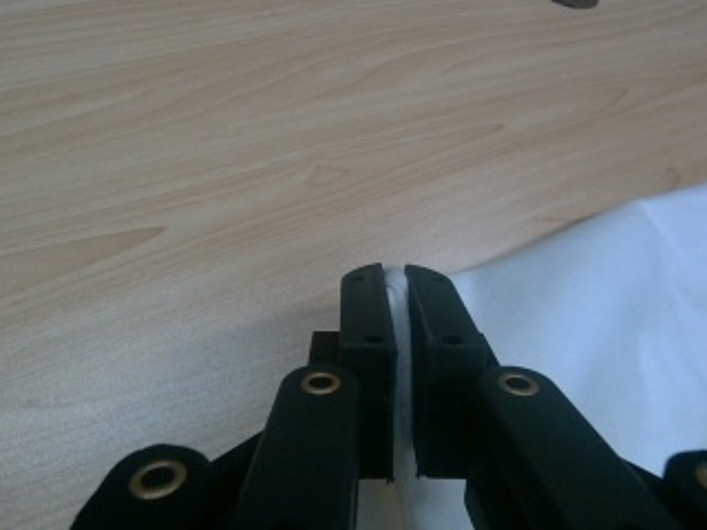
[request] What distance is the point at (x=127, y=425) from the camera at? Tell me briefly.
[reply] About 0.15 metres.
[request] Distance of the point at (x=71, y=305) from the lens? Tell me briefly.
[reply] Somewhere near 0.16 metres.
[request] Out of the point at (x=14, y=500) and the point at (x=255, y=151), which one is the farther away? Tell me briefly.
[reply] The point at (x=255, y=151) is further away.
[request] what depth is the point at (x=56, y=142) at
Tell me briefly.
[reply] Roughly 0.20 metres from the viewpoint.
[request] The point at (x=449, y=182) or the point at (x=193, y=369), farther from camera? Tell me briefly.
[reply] The point at (x=449, y=182) is deeper.
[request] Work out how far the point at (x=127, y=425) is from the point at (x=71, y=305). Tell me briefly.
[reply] That's roughly 0.05 metres.
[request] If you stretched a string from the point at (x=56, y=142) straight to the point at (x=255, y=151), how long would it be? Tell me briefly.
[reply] Best guess: 0.08 metres.
